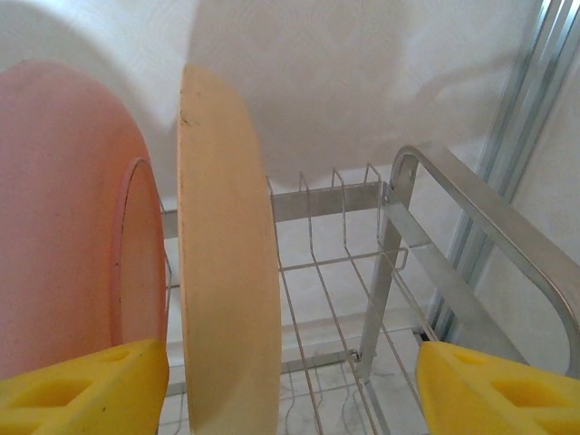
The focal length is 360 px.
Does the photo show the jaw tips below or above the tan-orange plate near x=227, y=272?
Below
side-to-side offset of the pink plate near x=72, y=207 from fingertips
63mm to the left
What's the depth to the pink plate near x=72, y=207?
~101mm
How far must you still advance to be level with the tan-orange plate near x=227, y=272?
~7mm
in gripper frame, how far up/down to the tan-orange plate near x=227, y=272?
22mm up
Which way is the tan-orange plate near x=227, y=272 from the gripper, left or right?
Left
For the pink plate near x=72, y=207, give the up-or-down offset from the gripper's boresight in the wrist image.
33mm up
